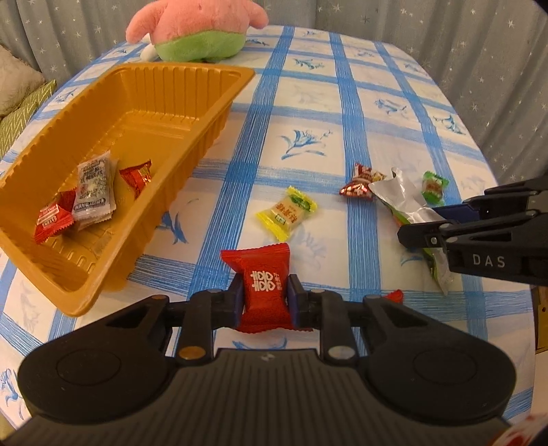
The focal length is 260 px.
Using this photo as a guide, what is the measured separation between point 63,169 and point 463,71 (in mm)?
1031

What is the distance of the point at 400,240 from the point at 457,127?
0.907 ft

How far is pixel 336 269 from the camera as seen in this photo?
18.7cm

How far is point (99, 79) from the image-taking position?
9.64 inches

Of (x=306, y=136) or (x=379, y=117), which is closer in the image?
(x=306, y=136)

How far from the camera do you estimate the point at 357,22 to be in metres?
0.533

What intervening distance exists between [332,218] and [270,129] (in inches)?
5.08

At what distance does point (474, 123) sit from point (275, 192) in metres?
0.917

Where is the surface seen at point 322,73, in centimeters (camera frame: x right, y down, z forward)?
(9.0, -23.2, 36.0)

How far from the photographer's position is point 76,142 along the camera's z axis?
236 millimetres

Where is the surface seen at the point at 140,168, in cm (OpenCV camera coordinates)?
(-11.7, -4.5, 21.3)

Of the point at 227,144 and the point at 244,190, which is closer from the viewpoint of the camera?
the point at 244,190

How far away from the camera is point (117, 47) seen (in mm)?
499

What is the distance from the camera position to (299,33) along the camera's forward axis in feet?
1.628

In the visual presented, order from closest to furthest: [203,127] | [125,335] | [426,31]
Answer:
1. [125,335]
2. [203,127]
3. [426,31]

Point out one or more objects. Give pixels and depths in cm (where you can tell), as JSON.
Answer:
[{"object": "orange tray", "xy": [192, 68], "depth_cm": 24.6}, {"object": "red snack packet", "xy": [257, 263], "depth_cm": 15.1}, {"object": "small red wrapper", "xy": [394, 295]}, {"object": "yellow candy", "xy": [287, 212], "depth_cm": 20.1}, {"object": "green candy", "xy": [434, 184], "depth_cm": 21.9}, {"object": "red-brown candy", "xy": [360, 182], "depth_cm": 21.7}]

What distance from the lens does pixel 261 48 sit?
0.421 meters

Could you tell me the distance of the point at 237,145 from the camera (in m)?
0.261
